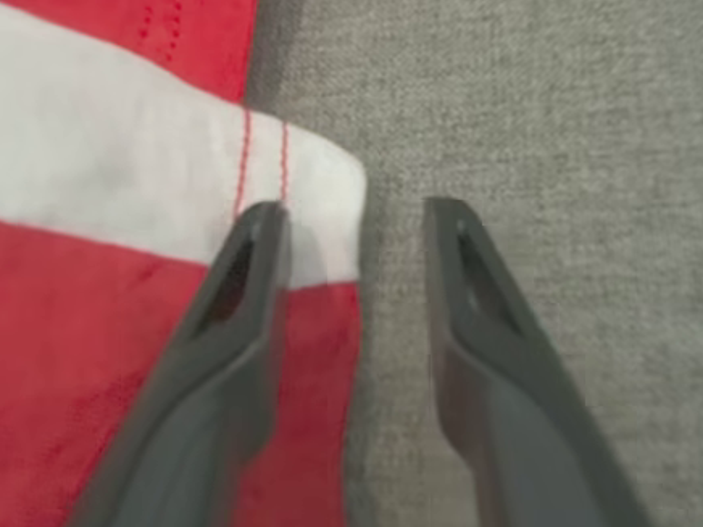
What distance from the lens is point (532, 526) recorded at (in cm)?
6.5

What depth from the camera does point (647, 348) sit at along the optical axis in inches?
3.63

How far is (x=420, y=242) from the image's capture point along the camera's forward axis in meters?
0.102

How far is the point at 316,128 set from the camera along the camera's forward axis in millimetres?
112

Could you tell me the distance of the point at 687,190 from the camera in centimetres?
9.6

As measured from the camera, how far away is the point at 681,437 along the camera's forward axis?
0.089 meters

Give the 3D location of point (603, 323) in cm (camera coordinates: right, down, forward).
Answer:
(2.9, 0.7, 9.4)

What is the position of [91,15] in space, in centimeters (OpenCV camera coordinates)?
(-3.8, -3.7, 11.3)

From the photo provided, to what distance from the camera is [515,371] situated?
0.243 ft

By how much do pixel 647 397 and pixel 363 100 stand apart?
0.173 feet

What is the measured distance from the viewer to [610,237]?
0.097 metres

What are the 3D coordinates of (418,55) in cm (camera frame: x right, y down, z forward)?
(1.0, -3.0, 11.1)

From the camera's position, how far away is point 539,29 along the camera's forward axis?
108 mm
